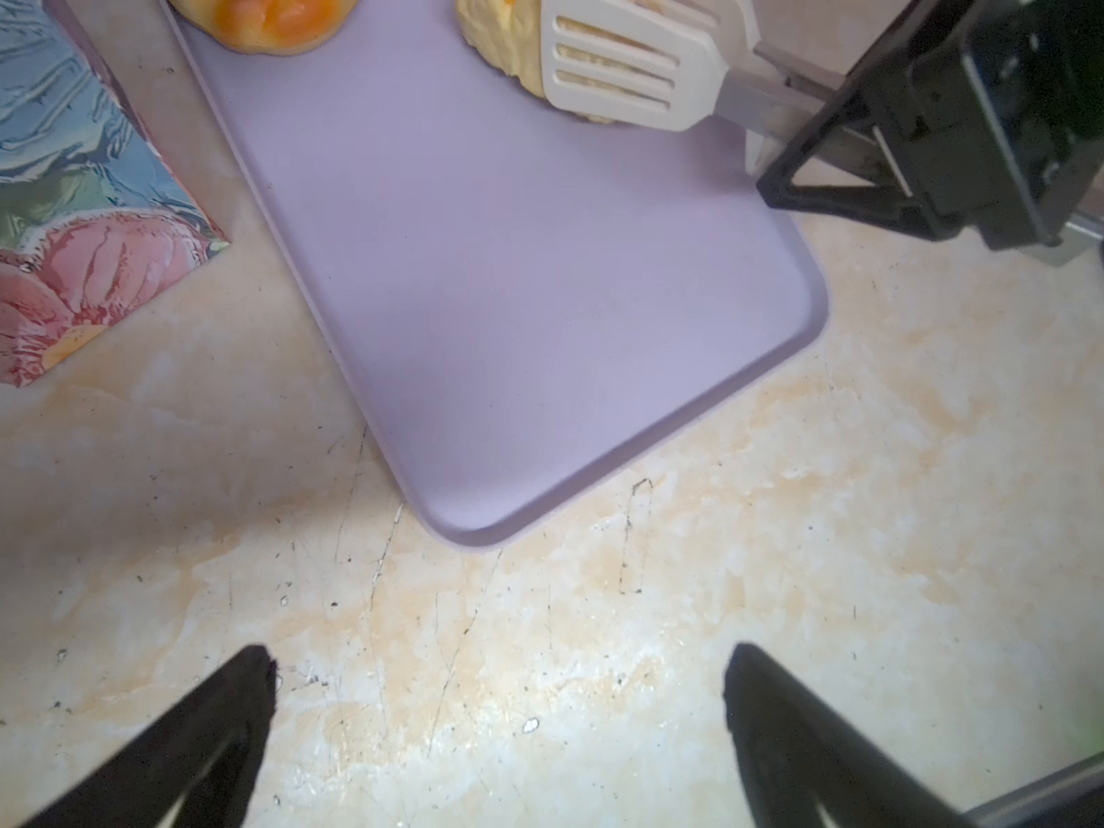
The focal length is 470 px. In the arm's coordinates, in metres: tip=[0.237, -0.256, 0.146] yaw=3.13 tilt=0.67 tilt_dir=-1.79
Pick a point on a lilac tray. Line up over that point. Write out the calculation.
Lilac tray: at (555, 277)
Where the gripper would land: (448, 576)
Error right in the picture ~ 0.055 m
Error up in the picture ~ 0.147 m
Picture right, in the arm's axes = (cos(yaw), sin(yaw)) = (cos(3.13), sin(3.13)) = (-1.000, 0.012)
Picture up, in the arm's axes = (-sin(yaw), cos(yaw)) = (-0.012, -1.000)
Move = error right * picture right + error up * picture up = 0.055 * (-1.000, 0.012) + 0.147 * (-0.012, -1.000) = (-0.057, -0.146) m
New position = tip + move = (0.237, -0.256) + (-0.057, -0.146) = (0.180, -0.402) m
Length of the move = sqrt((-0.057)**2 + (-0.146)**2) = 0.157 m
Lined up before moving (within 0.02 m)? 0.157 >= 0.02, so no
